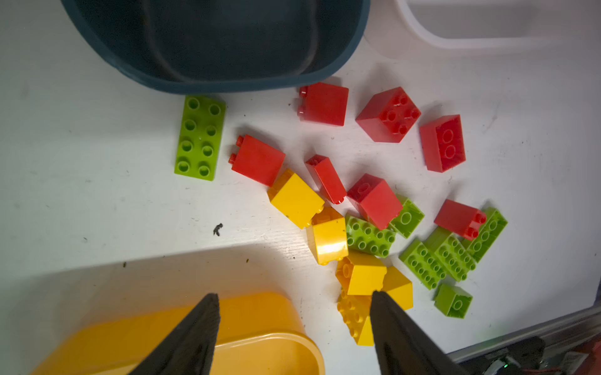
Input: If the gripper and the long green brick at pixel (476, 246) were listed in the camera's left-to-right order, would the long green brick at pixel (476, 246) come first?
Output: no
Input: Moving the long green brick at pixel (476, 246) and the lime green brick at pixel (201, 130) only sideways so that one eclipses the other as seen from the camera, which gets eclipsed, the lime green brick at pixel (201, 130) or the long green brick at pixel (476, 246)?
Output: the long green brick
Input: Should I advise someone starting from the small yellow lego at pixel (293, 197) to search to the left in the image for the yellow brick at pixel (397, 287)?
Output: no
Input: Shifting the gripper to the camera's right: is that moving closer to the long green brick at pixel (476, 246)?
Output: yes
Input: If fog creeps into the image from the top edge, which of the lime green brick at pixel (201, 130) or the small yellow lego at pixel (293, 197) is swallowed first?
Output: the lime green brick
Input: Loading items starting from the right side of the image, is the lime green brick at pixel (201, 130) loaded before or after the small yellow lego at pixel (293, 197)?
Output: after
